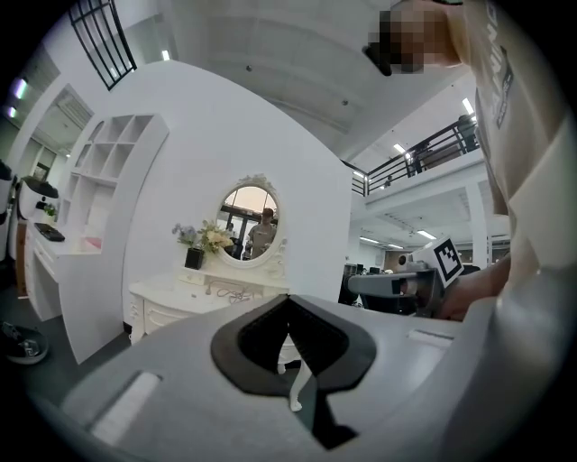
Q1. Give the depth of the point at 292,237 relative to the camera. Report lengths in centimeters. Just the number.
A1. 107.0

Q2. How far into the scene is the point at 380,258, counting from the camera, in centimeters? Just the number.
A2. 547.4

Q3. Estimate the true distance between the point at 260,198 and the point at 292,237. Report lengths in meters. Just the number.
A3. 0.412

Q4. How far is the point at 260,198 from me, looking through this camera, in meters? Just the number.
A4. 1.082

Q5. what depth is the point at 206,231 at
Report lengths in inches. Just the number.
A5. 32.0

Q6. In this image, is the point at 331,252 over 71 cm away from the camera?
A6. Yep.

